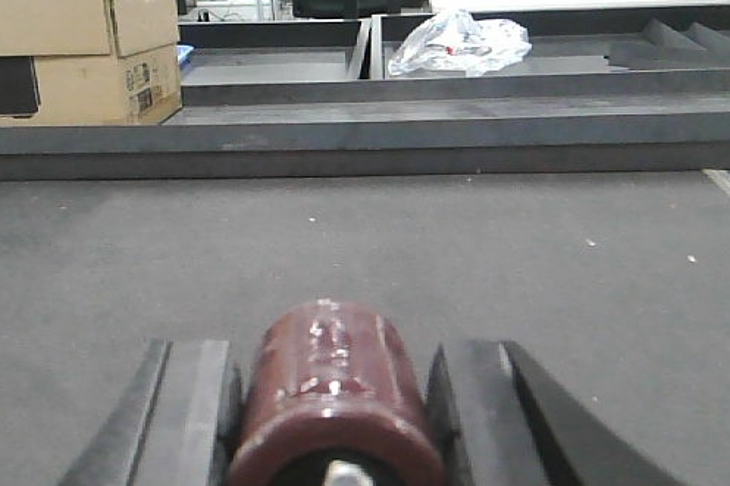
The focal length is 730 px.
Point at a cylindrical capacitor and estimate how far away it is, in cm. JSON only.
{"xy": [334, 441], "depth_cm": 9.1}
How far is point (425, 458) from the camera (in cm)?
9.1
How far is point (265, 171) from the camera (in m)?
0.907
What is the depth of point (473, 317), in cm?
64.2
